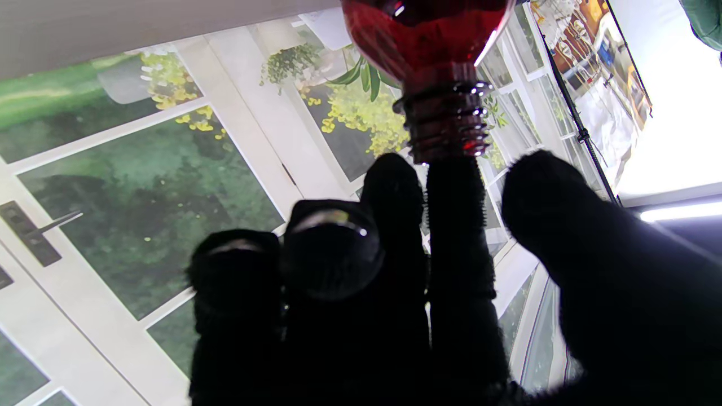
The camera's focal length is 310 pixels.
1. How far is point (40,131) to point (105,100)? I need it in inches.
2.8 inches
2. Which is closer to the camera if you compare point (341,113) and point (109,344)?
point (109,344)
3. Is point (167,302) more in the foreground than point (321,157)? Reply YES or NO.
YES
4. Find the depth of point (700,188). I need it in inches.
110.6 inches
